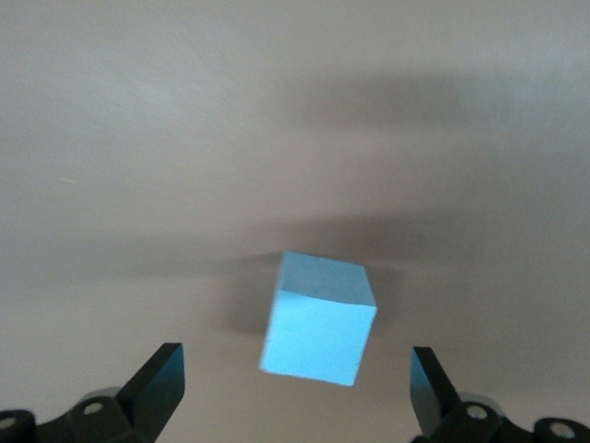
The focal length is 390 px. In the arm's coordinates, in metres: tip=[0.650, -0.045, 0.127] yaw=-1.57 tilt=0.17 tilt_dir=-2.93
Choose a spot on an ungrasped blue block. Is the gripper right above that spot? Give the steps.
Ungrasped blue block: pixel (324, 307)
Spot straight below the gripper: (300, 301)
Gap right in the picture ~ 0.014 m
Gap up in the picture ~ -0.005 m
Picture right, in the arm's axes = (cos(yaw), sin(yaw)) = (cos(-1.57), sin(-1.57)) = (0.001, -1.000)
Picture up, in the arm's axes = (-sin(yaw), cos(yaw)) = (1.000, 0.001)
Move = gap right * picture right + gap up * picture up = 0.014 * (0.001, -1.000) + (-0.005) * (1.000, 0.001) = (-0.005, -0.014) m
New position = tip + move = (0.650, -0.045) + (-0.005, -0.014) = (0.645, -0.059) m
Distance to move = sqrt((-0.005)**2 + (-0.014)**2) = 0.015 m
Lined up (within 0.02 m)? 0.015 < 0.02, so yes
